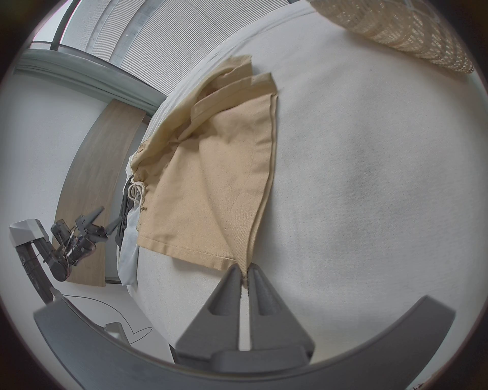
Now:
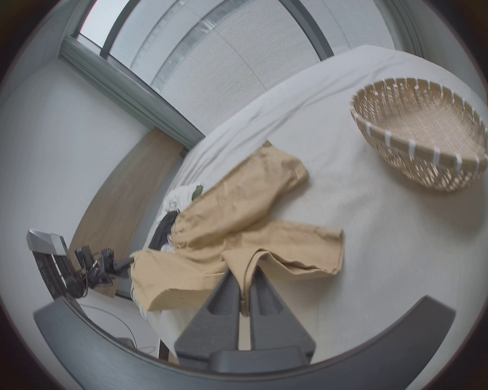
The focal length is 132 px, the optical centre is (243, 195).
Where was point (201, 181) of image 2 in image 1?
hidden
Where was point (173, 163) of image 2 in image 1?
[138, 132]
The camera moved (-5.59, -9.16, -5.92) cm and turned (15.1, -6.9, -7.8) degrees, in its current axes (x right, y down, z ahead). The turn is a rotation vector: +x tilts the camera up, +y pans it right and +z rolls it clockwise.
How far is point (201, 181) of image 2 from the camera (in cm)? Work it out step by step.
In image 1: hidden, so can't triangulate
Depth by eye ≈ 61.8 cm
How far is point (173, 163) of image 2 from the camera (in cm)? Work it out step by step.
In image 1: (138, 132)
Lens distortion: too large to triangulate
Depth by eye ≈ 126.4 cm
